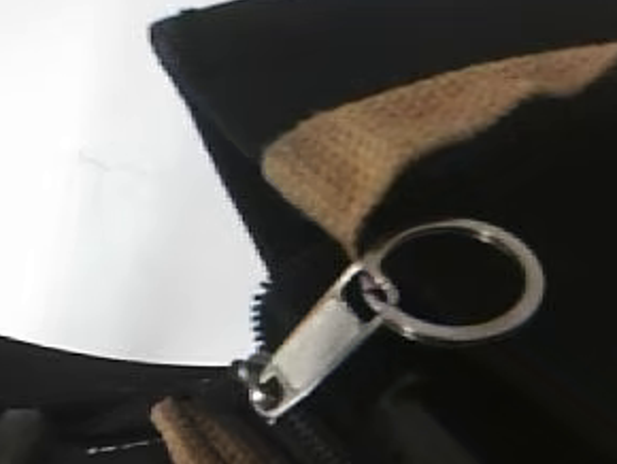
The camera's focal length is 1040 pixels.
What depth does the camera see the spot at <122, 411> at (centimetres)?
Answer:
21.5 centimetres.
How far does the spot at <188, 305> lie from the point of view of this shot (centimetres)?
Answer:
46.3 centimetres.
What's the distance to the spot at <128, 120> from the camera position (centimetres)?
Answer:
About 49.7 centimetres from the camera.
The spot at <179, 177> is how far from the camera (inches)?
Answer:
18.5 inches.
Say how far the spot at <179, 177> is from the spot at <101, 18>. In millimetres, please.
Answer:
Roughly 103 millimetres.
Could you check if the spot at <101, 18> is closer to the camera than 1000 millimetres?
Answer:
yep
